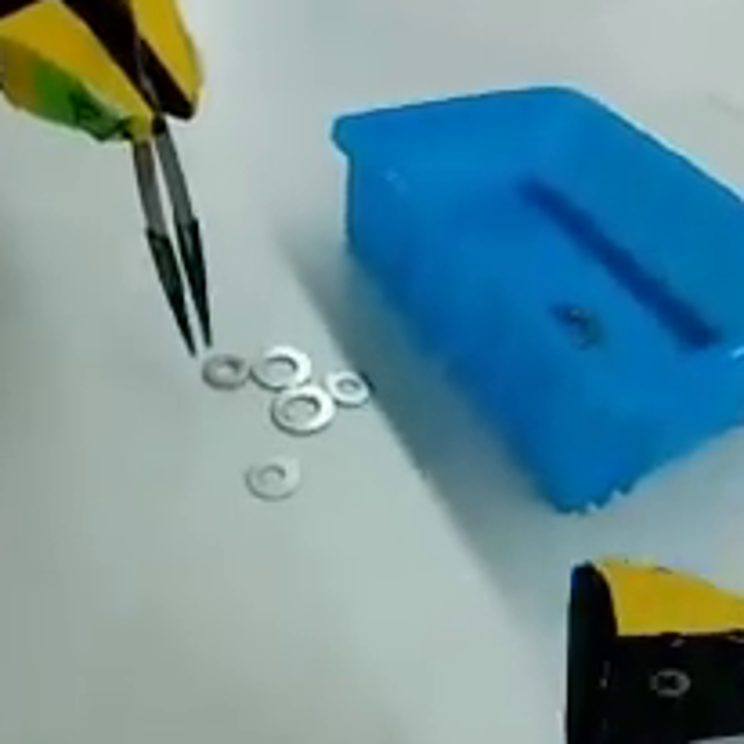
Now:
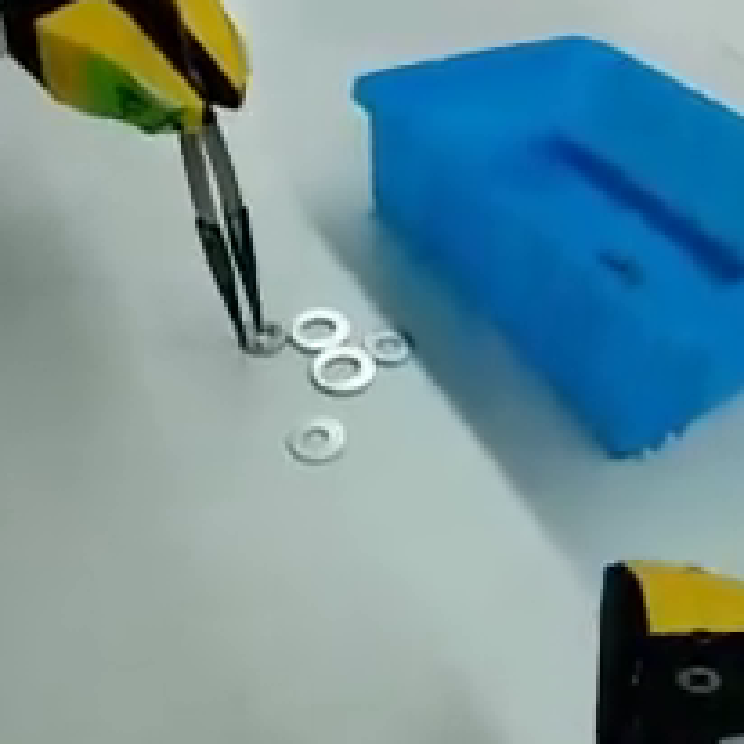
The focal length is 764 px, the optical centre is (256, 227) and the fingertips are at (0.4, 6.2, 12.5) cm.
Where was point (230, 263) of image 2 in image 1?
[179, 276]
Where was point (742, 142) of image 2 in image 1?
[715, 207]
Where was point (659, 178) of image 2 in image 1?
[631, 234]
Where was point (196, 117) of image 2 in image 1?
[146, 126]
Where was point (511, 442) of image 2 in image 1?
[461, 490]
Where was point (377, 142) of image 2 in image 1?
[353, 185]
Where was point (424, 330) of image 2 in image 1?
[384, 374]
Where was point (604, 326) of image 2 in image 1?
[558, 384]
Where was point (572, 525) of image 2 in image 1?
[516, 574]
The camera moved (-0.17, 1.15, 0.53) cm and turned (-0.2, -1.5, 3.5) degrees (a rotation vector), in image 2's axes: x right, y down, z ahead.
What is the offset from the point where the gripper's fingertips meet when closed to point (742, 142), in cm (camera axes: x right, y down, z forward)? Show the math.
Same point in image 1: (715, 207)
Lens distortion: too large to triangulate
Depth by eye ≈ 23.6 cm
Right of the camera ≈ 17.7 cm
Down from the camera ≈ -3.1 cm
Offset = (right, down, depth) - fingertips = (17.7, -3.1, 23.6) - (0.4, 6.2, 12.5) = (17.3, -9.3, 11.1) cm
Between the fingers? no
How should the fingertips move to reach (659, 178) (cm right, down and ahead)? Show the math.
Same point in image 1: (631, 234)
Lens distortion: too large to triangulate
Depth by eye ≈ 27.9 cm
Right of the camera ≈ 16.3 cm
Down from the camera ≈ -2.0 cm
Offset = (right, down, depth) - fingertips = (16.3, -2.0, 27.9) - (0.4, 6.2, 12.5) = (15.9, -8.2, 15.4) cm
Between the fingers? no
